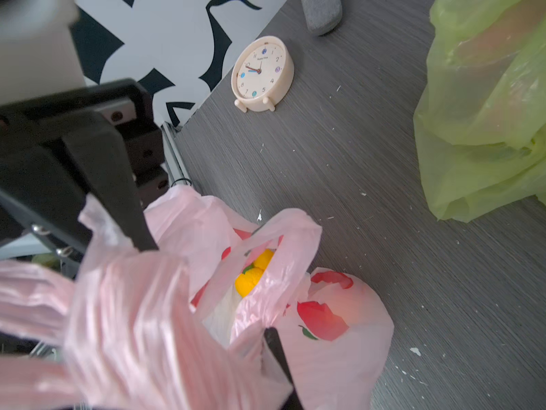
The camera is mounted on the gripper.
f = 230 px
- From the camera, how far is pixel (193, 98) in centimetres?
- Looks like 61.1 cm.
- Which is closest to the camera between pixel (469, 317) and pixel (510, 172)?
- Pixel (510, 172) is nearer the lens.
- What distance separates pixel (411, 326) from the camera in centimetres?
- It's roughly 28.4 cm from the lens.
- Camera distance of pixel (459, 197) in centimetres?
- It's 23.5 cm away.
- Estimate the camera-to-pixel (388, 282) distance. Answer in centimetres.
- The camera is 30.4 cm from pixel (388, 282).
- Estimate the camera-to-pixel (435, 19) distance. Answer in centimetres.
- Roughly 18.6 cm.
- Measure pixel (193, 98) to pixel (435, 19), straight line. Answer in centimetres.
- The distance is about 56.1 cm.
